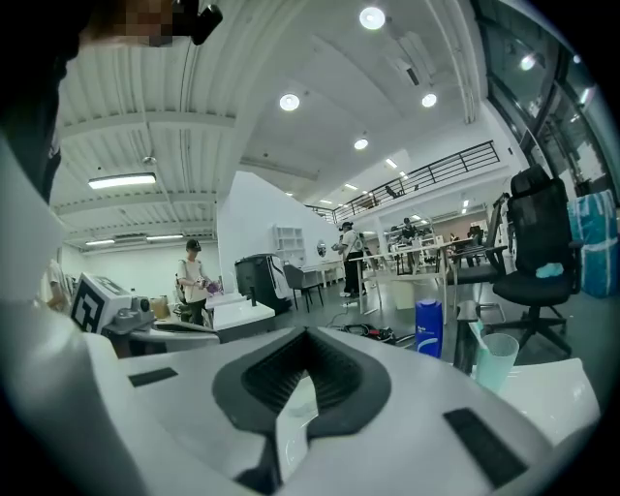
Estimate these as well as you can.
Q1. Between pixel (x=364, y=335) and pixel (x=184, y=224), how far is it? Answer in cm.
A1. 473.8 cm.

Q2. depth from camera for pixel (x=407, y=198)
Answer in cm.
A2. 437.9 cm.

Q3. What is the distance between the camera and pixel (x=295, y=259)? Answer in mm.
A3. 3768 mm.

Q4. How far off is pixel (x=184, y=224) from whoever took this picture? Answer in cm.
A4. 327.9 cm.

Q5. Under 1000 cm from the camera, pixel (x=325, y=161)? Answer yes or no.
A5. Yes.

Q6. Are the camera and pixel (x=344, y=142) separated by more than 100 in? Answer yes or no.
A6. Yes.

